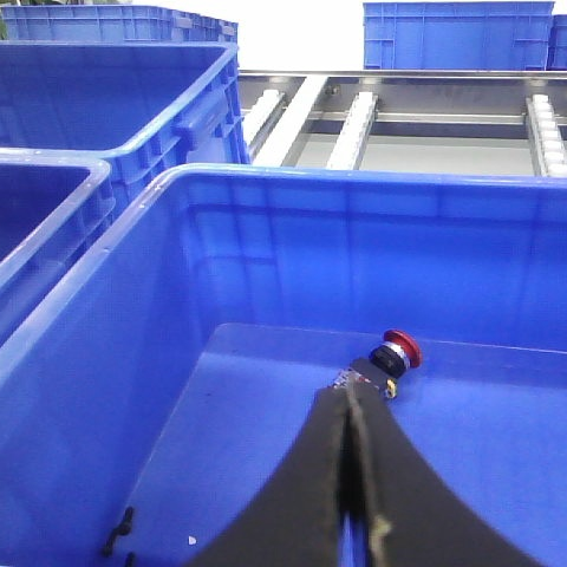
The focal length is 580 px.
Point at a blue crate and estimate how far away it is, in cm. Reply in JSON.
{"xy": [406, 34], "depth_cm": 137.8}
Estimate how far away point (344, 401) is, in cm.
10.4
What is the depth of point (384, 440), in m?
0.090
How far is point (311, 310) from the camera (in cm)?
51.7
